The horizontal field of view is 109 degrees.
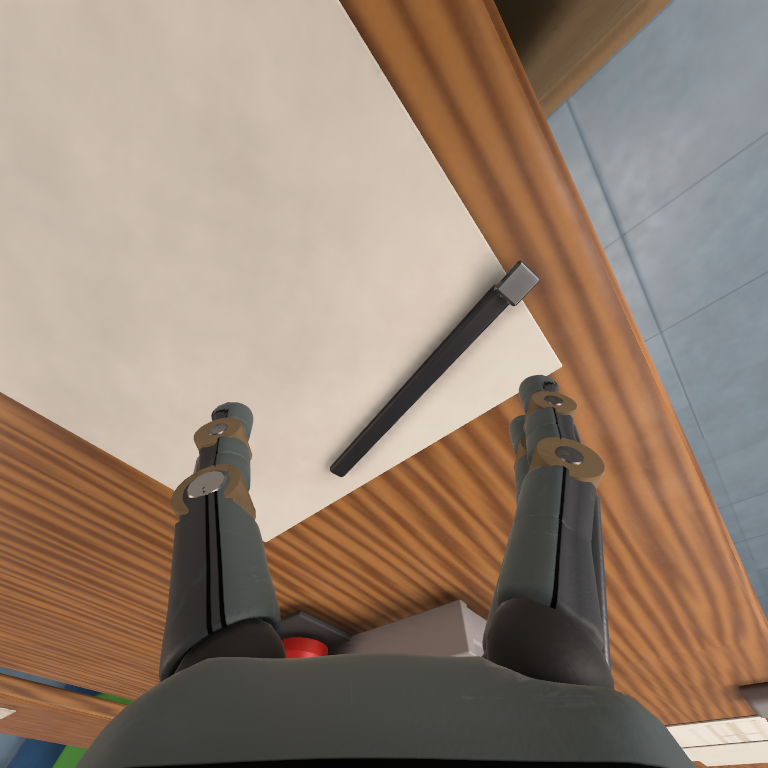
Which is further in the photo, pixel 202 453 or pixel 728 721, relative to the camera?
pixel 728 721

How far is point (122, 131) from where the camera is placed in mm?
137

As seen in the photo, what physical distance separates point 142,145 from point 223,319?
0.301 feet

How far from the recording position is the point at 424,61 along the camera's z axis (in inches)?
4.88

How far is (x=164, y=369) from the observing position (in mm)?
204

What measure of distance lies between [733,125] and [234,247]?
1264 mm

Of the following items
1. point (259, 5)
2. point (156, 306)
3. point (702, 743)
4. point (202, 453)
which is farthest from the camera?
point (702, 743)

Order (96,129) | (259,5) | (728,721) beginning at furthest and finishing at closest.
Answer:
(728,721) > (96,129) > (259,5)

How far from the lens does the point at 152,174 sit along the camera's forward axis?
14.5 cm

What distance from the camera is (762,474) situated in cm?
128.6

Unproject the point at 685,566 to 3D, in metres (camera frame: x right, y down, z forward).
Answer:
(0.351, 0.212, 0.316)

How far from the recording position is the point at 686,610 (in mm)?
368

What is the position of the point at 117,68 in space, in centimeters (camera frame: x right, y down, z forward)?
(-12.3, -14.6, 12.6)

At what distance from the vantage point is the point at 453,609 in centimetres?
34.2

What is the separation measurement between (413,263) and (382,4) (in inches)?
4.05

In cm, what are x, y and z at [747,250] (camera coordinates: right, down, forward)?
(111.5, -41.0, 83.4)

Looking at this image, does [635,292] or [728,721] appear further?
[635,292]

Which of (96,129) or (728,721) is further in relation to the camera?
(728,721)

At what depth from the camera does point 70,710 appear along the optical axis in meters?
1.05

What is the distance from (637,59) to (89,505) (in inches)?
52.63

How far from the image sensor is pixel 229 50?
0.12 meters

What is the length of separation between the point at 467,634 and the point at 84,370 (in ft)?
1.50

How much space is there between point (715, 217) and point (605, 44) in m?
0.67
